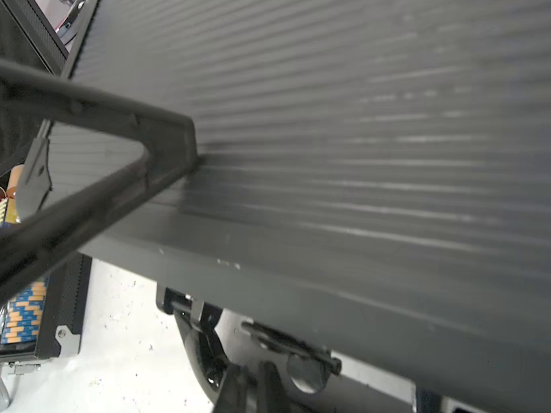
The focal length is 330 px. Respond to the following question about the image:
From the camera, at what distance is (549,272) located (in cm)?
5.9

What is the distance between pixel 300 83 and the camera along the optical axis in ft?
0.33

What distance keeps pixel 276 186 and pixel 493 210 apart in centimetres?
4.9

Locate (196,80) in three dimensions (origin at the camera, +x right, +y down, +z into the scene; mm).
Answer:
(-31, -46, 126)

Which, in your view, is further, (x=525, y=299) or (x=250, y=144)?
(x=250, y=144)

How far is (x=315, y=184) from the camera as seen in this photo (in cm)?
8.8

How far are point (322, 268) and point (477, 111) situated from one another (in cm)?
4.6

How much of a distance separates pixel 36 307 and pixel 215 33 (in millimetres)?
262

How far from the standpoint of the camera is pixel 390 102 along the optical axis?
0.08 meters

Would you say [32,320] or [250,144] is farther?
[32,320]

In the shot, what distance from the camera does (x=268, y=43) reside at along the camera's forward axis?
0.11 metres

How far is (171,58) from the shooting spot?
14.1 cm

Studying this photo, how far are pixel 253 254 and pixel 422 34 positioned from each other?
6.7 centimetres

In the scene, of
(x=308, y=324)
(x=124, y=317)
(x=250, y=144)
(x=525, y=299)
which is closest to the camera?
(x=525, y=299)

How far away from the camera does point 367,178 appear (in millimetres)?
81

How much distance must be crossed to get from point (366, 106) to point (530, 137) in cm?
3.4

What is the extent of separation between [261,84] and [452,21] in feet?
0.18

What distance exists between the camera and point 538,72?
0.225 ft

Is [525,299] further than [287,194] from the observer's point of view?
No

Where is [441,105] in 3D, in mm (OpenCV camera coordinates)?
(37, -21, 77)

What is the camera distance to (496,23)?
0.08 meters

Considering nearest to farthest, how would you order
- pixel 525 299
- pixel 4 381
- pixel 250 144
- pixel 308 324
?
pixel 525 299
pixel 308 324
pixel 250 144
pixel 4 381

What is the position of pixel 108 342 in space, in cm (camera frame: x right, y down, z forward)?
(-13.2, 9.9, 25.8)
